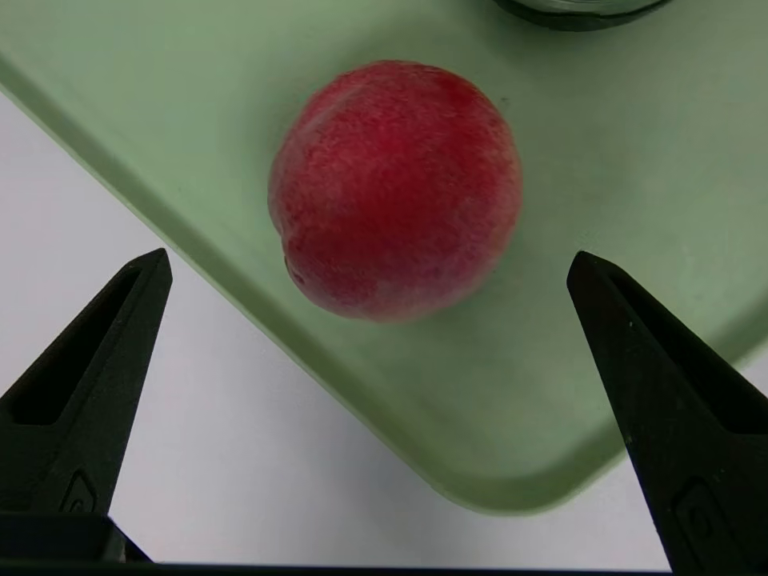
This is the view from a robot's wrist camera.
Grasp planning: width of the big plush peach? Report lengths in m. Around 0.065 m.
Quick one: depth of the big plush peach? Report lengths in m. Around 0.118 m.
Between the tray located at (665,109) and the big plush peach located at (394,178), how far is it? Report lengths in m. Around 0.105 m.
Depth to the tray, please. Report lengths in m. Around 0.161 m.
